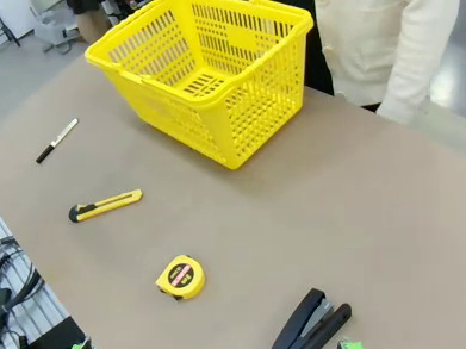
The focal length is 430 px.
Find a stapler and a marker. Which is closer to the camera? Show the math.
Stapler: at (315, 321), depth ≈ 51.3 cm
Marker: at (53, 144), depth ≈ 92.1 cm
Compare the depths: 51.3 < 92.1
Closer to the camera: stapler
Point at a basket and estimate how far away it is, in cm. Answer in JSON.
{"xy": [206, 64], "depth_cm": 89.4}
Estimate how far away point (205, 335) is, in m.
0.57
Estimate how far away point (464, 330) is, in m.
0.46
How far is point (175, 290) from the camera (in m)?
0.59
